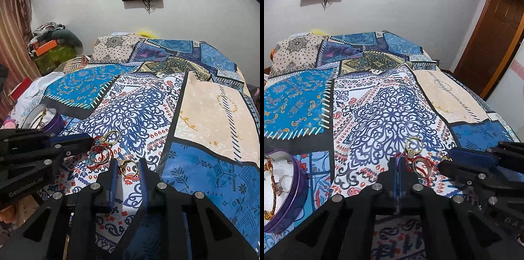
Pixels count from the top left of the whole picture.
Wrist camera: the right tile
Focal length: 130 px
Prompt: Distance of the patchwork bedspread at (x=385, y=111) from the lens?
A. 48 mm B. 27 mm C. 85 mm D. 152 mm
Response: D.

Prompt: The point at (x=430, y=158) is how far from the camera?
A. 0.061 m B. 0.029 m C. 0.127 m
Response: C.

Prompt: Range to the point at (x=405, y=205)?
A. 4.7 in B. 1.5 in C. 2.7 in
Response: C.

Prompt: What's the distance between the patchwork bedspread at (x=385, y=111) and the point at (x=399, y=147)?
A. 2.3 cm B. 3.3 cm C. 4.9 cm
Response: C.

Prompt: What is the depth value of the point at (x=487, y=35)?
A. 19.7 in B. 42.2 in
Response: B.

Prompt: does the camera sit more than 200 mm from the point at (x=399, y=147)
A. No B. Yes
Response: A.

